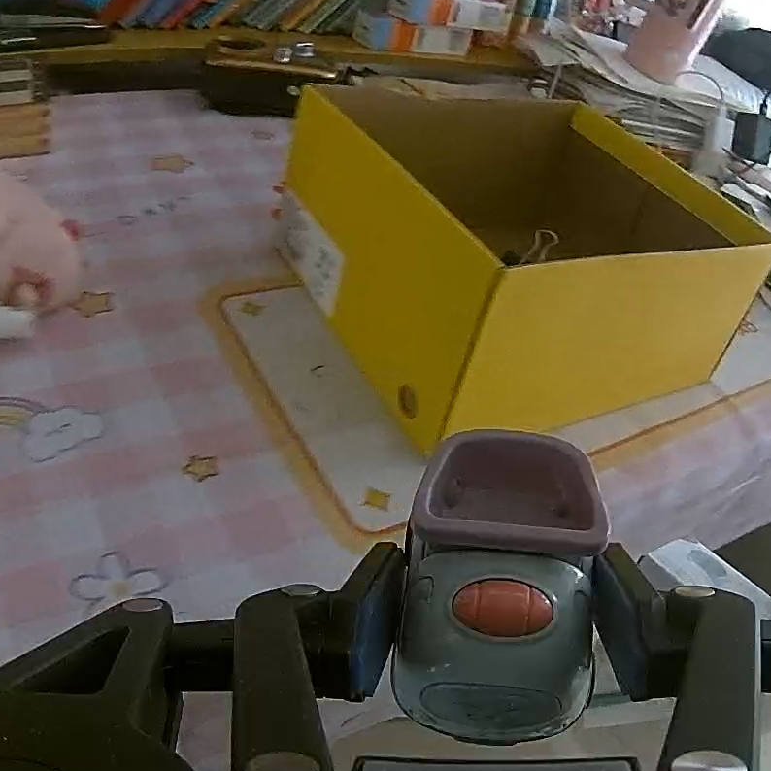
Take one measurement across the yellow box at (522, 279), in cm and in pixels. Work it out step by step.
Real span ~ 29.4 cm
Opposite edges: (295, 263), (755, 296)
Apparent span = sqrt((755 - 295)**2 + (296 - 263)**2) = 461 px
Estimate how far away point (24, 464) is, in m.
0.28
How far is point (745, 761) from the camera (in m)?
0.06
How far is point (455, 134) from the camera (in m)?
0.49
